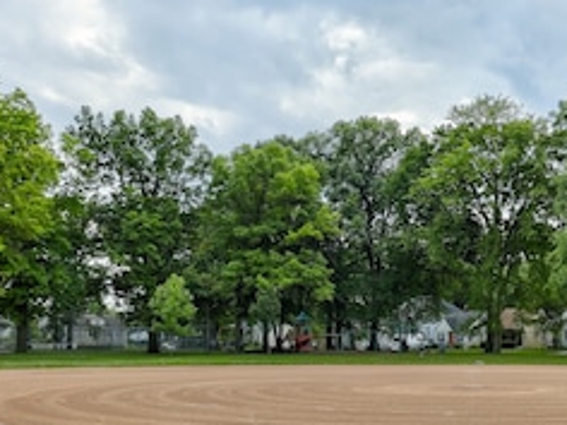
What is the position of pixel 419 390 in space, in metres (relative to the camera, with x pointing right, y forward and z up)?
(3.67, 20.96, -4.83)

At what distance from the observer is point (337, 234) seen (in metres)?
58.5

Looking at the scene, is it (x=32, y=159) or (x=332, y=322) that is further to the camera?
(x=332, y=322)

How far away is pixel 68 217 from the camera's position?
5935 centimetres

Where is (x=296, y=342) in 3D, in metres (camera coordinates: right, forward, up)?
(1.28, 68.94, -11.26)

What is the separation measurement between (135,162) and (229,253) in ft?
34.8

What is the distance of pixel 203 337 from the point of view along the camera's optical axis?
2772 inches

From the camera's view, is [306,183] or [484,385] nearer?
[484,385]

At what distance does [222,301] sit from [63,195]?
1314cm

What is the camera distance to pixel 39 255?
2229 inches

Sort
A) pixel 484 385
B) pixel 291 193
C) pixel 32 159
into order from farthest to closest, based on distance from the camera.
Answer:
pixel 291 193 > pixel 32 159 > pixel 484 385

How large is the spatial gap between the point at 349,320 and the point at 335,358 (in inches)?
614

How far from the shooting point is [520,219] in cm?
5202

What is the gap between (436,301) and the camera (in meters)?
61.8

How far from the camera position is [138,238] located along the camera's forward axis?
58.2 metres

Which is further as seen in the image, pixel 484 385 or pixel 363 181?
pixel 363 181

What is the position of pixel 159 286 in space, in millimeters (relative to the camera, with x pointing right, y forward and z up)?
(-7781, 54559, -5040)

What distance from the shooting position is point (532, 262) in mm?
52036

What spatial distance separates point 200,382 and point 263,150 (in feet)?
111

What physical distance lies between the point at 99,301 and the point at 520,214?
30683mm

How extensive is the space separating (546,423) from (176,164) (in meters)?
51.4

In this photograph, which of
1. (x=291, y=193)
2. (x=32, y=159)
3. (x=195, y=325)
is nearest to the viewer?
(x=32, y=159)

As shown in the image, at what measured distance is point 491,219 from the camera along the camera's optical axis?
52.8 metres
